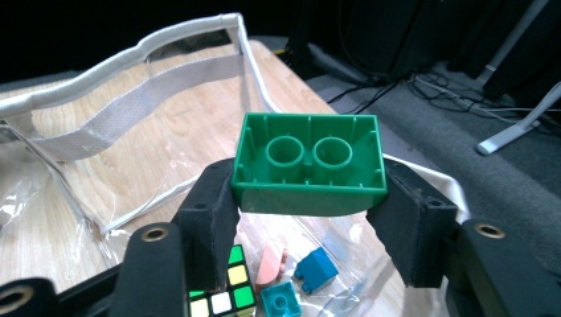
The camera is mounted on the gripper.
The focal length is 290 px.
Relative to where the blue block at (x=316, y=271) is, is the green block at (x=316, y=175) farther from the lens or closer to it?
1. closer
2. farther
1. closer
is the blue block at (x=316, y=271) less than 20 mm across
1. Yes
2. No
2. No
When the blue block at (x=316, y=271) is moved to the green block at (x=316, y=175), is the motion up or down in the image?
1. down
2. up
2. up
